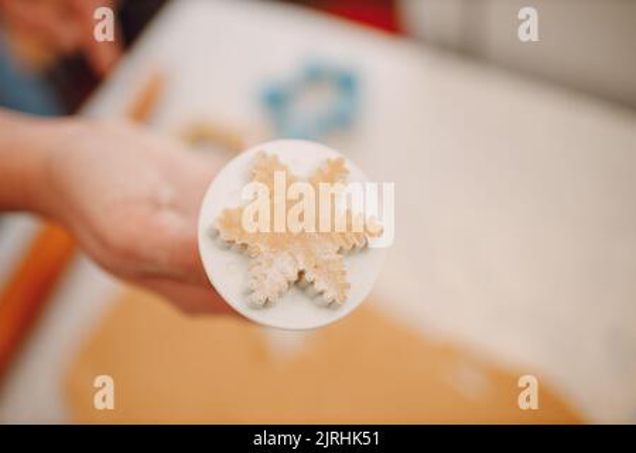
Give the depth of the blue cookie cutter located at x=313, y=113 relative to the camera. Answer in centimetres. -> about 61.8 centimeters
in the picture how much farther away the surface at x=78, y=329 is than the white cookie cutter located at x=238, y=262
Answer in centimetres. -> about 18.8 centimeters
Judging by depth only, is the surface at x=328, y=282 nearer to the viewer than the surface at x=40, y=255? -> yes
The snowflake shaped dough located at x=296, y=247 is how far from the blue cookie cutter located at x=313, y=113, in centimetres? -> about 26.0 centimeters
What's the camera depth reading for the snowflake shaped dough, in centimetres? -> about 36.9 centimeters
